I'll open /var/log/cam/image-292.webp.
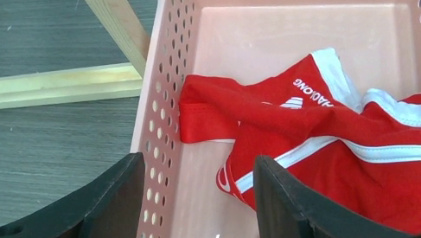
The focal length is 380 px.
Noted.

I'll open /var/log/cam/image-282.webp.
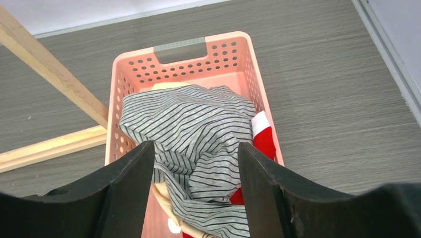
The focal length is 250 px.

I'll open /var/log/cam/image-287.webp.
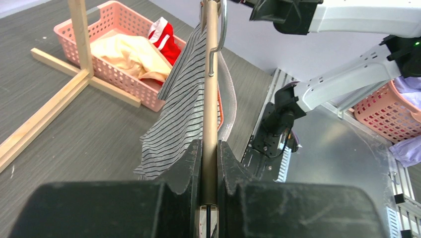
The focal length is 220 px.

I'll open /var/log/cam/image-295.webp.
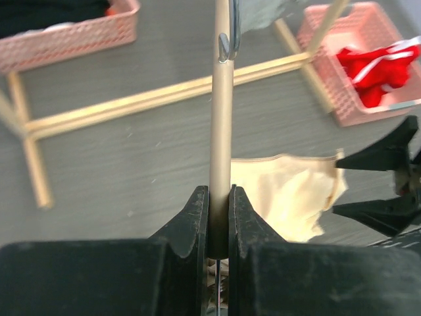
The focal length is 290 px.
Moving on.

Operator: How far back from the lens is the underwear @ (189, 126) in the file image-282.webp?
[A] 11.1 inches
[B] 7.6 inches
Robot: [A] 11.1 inches
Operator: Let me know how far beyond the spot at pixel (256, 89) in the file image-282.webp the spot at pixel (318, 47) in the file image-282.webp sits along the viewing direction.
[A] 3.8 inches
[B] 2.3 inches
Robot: [A] 3.8 inches
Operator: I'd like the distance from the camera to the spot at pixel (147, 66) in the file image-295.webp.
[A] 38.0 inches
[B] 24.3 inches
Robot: [B] 24.3 inches
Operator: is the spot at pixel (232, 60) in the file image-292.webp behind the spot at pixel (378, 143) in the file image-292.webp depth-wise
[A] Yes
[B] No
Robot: [A] Yes
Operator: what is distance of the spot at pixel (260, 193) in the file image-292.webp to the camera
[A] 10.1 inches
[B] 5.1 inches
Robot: [B] 5.1 inches
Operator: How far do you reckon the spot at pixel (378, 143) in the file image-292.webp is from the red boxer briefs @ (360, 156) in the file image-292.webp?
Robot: 0.5 inches
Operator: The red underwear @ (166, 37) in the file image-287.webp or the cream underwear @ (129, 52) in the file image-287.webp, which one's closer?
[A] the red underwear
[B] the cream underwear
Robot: [B] the cream underwear
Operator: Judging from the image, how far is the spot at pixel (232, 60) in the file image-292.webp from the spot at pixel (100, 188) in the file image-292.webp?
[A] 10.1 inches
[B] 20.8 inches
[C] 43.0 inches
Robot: [A] 10.1 inches
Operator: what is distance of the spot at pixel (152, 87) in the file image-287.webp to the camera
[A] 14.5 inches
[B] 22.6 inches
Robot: [B] 22.6 inches
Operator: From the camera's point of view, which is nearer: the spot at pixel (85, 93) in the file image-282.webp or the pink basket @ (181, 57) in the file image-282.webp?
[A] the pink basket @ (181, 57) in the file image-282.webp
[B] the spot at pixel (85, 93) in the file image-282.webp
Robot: [B] the spot at pixel (85, 93) in the file image-282.webp
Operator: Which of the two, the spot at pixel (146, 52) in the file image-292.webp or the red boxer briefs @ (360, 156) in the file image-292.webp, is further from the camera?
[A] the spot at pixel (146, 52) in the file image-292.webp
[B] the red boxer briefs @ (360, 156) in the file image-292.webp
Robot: [A] the spot at pixel (146, 52) in the file image-292.webp
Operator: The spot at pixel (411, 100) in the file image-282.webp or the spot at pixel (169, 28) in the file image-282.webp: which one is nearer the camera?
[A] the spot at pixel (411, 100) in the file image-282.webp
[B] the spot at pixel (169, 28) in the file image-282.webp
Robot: [A] the spot at pixel (411, 100) in the file image-282.webp
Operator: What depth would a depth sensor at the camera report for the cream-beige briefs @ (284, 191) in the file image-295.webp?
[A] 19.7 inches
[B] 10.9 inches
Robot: [A] 19.7 inches
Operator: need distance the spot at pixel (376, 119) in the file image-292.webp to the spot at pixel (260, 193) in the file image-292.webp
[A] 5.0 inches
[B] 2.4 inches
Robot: [A] 5.0 inches
